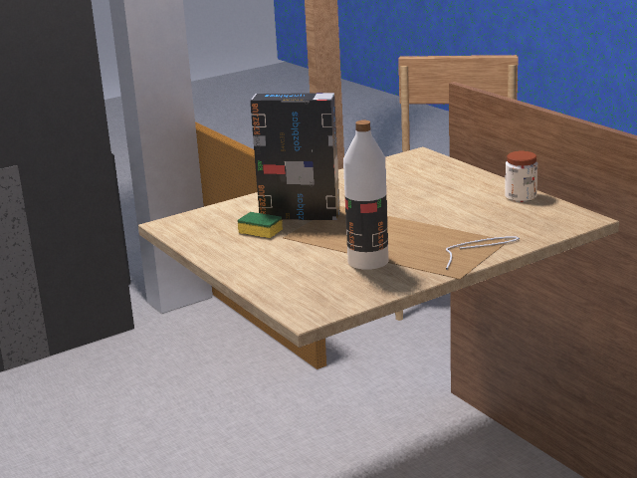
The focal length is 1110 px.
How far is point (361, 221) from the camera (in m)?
2.30
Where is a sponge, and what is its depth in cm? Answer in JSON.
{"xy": [260, 224], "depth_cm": 252.8}
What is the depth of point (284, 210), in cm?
261.8
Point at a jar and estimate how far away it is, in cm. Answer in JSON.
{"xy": [521, 176], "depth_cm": 262.4}
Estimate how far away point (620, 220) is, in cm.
265.6
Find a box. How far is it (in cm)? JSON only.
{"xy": [296, 155], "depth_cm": 255.8}
